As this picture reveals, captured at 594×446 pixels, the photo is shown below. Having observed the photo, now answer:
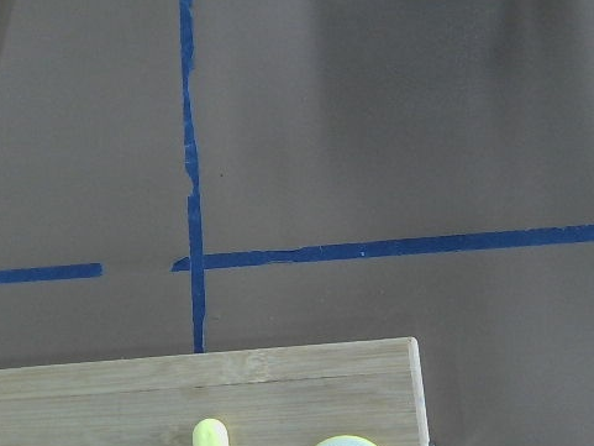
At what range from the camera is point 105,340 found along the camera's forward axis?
40.6cm

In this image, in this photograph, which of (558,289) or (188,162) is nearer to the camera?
(558,289)

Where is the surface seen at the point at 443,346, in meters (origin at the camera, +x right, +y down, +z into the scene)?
(0.089, 0.075, 0.340)

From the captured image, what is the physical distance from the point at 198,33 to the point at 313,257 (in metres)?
0.175

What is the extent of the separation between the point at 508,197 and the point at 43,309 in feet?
1.082

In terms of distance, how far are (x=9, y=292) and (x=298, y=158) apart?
0.239m

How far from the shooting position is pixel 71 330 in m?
0.414

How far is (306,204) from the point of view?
0.371m

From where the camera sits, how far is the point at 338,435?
0.337 m

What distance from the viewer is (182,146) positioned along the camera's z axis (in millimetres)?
399

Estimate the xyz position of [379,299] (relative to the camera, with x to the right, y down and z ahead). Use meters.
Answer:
(0.052, 0.048, 0.353)

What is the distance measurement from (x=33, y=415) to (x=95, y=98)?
8.89 inches

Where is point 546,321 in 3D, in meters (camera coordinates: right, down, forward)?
(0.146, 0.058, 0.325)

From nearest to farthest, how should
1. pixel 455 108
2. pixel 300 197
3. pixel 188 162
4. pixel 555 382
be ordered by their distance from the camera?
1. pixel 555 382
2. pixel 455 108
3. pixel 300 197
4. pixel 188 162

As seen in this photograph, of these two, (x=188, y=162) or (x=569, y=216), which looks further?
(x=188, y=162)

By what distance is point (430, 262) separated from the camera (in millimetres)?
346

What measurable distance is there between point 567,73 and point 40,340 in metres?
0.396

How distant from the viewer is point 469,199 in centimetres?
34.2

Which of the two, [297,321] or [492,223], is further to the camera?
[297,321]

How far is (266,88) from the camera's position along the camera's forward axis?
1.262 feet

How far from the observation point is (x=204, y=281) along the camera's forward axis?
388 mm

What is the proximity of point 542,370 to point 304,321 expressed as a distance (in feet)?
0.480

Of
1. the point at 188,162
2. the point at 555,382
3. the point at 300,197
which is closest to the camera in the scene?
the point at 555,382
